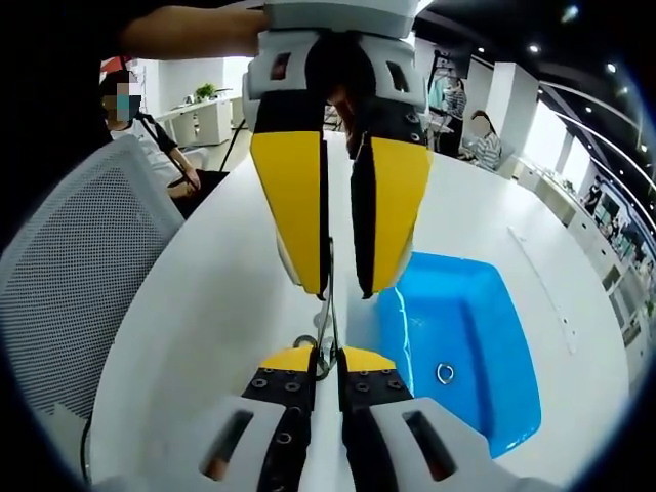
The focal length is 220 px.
Question: Need to know the nearer one: the point at column 235, row 113 or the point at column 503, row 206. Return JSON.
Answer: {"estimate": "point at column 503, row 206"}

Question: Need to know the nearer one: the point at column 399, row 253 or the point at column 186, row 243. Return JSON.
Answer: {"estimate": "point at column 399, row 253"}

Question: Need to know the nearer one: the point at column 461, row 179 or the point at column 478, row 93. Return JSON.
Answer: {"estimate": "point at column 461, row 179"}

Question: From where this photo was taken, how far away is the point at column 181, row 252? In cm, please. A rough figure will do. Return JSON.
Answer: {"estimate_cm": 21}

Question: Could you tell me how far apart the point at column 186, row 243 and the point at column 399, row 253 really are? In cm, please. A rough figure will do. Return JSON.
Answer: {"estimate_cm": 25}

